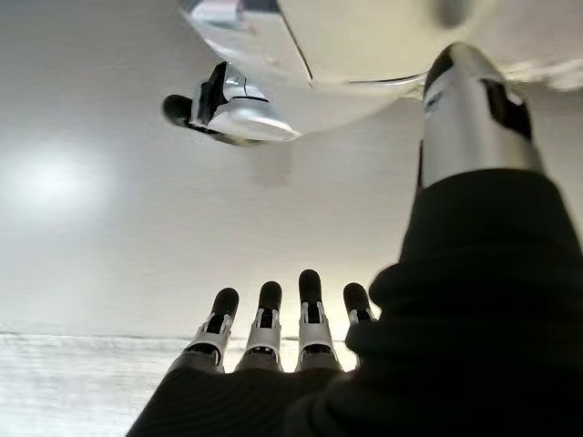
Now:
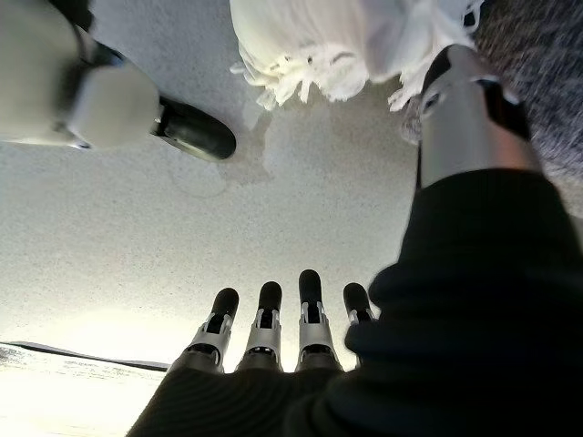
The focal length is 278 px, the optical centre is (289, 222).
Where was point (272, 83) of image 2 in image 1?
hidden
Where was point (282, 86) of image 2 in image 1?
hidden
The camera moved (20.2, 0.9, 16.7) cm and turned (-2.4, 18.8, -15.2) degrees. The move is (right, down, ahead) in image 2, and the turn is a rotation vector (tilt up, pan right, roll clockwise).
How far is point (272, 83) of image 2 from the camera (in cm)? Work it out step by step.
Match in image 1: hidden, so can't triangulate
Estimated depth ≈ 42.2 cm
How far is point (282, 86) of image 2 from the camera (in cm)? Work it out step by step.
Match in image 1: hidden, so can't triangulate
Estimated depth ≈ 41.8 cm
